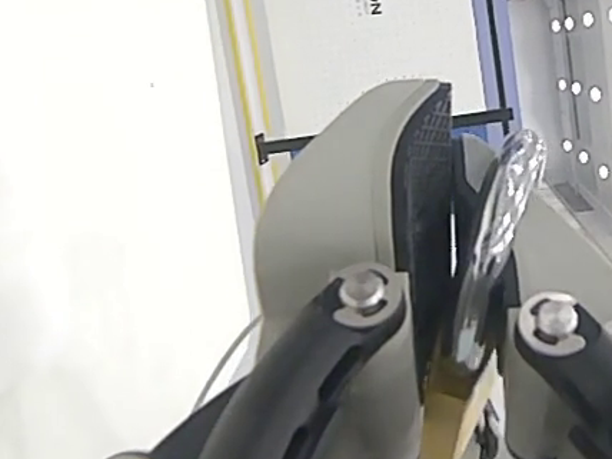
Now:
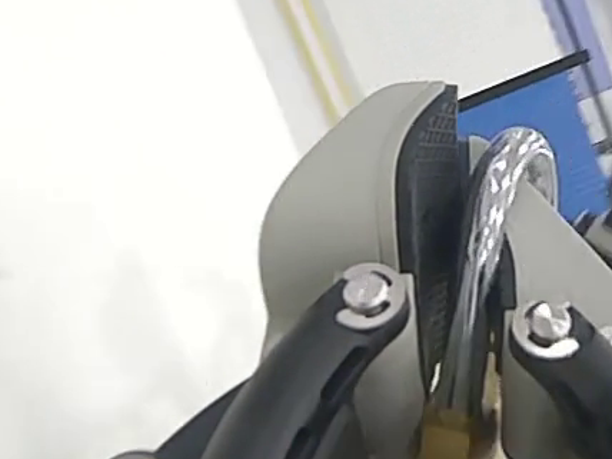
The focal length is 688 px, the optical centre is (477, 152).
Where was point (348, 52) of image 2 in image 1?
[275, 51]
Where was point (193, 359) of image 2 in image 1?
[85, 344]
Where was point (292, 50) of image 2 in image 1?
[219, 36]
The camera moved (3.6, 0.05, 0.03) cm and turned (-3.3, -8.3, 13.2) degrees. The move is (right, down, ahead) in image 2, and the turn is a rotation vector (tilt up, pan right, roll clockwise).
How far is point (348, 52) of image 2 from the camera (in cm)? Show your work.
Match in image 1: (275, 51)
Lens distortion: small
Corrected for the turn = (275, 51) rotated by (3.3, 8.3, -13.2) degrees = (356, 51)
Disparity in x = 356 − 348 = 8 px, too small to triangulate
Estimated depth ≈ 288.7 cm
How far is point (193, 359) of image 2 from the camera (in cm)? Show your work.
Match in image 1: (85, 344)
Lens distortion: too large to triangulate
Estimated depth ≈ 40.5 cm
